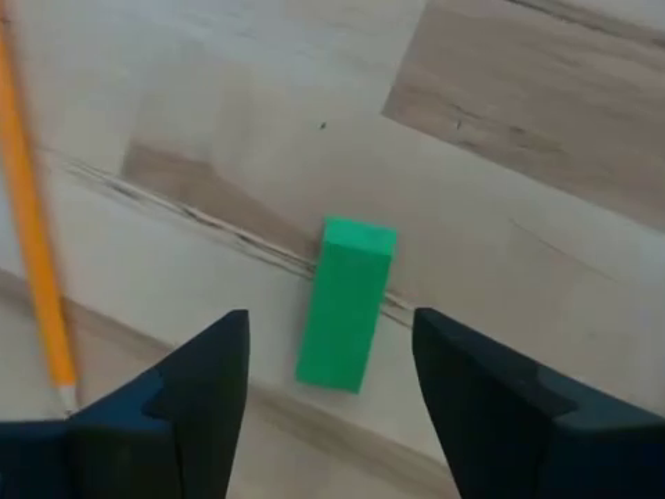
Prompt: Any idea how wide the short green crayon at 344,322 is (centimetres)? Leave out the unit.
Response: 2.0

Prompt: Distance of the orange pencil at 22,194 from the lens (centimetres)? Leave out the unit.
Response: 13.4

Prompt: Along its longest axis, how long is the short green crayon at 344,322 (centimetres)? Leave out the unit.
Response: 5.1

